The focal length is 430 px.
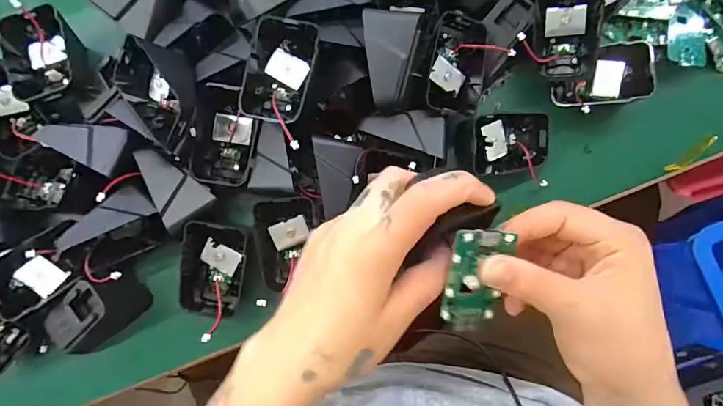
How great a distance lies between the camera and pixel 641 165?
0.387 m

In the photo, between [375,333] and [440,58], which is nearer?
[375,333]

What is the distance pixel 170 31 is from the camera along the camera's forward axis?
0.320m

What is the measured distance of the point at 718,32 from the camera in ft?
1.059

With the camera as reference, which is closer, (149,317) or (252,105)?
(252,105)

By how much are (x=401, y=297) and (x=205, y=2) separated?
0.261 metres

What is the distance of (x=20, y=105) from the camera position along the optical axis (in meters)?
0.344

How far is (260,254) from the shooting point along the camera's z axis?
310 mm

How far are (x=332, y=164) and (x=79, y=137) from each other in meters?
0.179

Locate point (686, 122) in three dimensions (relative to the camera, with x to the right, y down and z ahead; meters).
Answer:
(0.286, -0.071, 0.358)

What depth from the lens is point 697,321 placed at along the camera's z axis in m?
0.462

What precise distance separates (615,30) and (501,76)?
0.101m

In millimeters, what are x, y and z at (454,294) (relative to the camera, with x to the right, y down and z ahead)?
(49, 48, 224)

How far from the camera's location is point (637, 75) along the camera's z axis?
0.298 m

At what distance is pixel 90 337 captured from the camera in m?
0.332

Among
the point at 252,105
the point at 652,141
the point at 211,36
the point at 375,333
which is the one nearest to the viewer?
the point at 375,333

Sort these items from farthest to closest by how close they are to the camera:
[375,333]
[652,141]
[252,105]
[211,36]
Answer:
[652,141]
[211,36]
[252,105]
[375,333]

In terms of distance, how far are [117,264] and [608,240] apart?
32.7cm

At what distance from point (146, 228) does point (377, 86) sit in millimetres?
205

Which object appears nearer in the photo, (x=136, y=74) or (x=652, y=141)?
(x=136, y=74)

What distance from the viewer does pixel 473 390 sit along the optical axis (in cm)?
39.3

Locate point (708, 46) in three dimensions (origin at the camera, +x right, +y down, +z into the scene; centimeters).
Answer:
(27.6, -12.5, 32.1)

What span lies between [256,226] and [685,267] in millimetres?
479
